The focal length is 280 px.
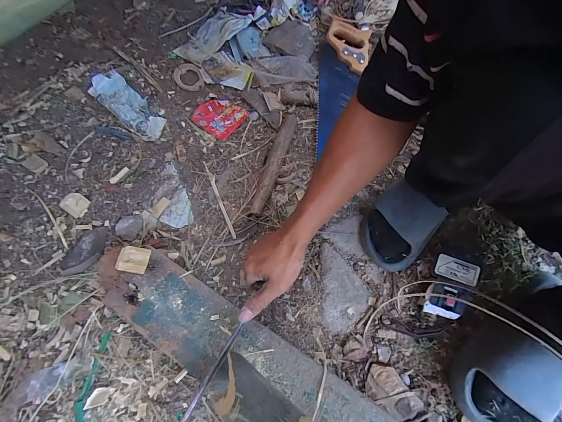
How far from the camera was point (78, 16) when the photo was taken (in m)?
0.71

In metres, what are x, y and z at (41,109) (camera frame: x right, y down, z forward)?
(-0.530, -0.225, 0.610)

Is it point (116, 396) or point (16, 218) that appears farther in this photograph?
point (16, 218)

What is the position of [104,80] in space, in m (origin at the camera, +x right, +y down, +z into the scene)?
(-0.403, -0.299, 0.631)

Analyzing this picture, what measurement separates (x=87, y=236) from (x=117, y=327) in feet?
0.58

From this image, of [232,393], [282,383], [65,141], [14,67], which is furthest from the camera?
[14,67]

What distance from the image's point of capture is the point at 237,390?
1.014ft

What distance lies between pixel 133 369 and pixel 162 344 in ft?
0.28

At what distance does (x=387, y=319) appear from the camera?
1.618 ft

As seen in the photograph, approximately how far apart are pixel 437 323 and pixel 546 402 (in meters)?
0.15

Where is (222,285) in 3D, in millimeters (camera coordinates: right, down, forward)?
(-107, 136, 505)

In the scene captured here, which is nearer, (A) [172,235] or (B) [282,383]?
(B) [282,383]

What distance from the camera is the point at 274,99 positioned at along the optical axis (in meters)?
0.67

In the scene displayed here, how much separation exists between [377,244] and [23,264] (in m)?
0.63

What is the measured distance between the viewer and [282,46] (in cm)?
73.4

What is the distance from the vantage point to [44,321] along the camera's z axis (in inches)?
18.21

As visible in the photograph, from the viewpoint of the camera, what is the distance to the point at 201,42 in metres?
0.72

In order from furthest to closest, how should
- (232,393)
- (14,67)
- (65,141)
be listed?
(14,67)
(65,141)
(232,393)

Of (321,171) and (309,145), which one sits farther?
(309,145)

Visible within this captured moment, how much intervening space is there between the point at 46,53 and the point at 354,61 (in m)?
0.77

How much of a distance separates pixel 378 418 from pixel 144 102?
0.75 meters

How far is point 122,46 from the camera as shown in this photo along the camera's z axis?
683 millimetres

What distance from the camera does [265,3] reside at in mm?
769
